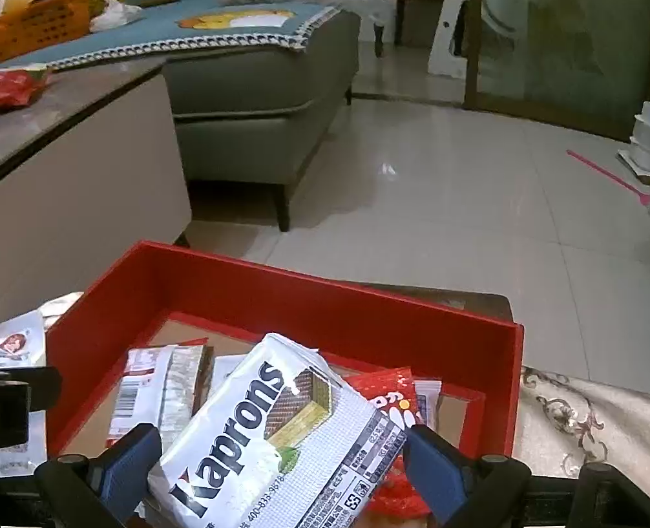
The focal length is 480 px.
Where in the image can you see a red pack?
[394, 403]

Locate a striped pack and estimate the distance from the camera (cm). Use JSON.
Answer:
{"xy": [165, 384], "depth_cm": 30.9}

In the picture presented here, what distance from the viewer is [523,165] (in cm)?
129.9

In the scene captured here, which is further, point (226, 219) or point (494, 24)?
point (494, 24)

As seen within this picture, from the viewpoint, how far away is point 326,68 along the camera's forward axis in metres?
0.91

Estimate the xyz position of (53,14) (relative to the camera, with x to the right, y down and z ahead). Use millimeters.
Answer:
(-599, -599, 873)

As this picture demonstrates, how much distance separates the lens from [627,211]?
111.5 cm

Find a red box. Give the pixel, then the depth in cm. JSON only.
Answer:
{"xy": [287, 300], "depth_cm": 33.6}

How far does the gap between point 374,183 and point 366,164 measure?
118 mm

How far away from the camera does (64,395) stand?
0.949 ft

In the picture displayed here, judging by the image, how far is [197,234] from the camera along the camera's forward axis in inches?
39.10

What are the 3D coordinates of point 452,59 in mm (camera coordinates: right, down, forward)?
(591, -947, 2019)

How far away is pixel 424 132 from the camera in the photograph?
1.48 metres

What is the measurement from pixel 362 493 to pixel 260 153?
0.80 meters

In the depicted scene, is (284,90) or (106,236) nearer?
(106,236)

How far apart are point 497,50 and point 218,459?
1842 mm

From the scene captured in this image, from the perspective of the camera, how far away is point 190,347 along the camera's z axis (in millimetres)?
344

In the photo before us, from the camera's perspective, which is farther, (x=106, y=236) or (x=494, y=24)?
(x=494, y=24)

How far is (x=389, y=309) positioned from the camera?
310 mm

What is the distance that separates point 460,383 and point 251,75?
2.072ft
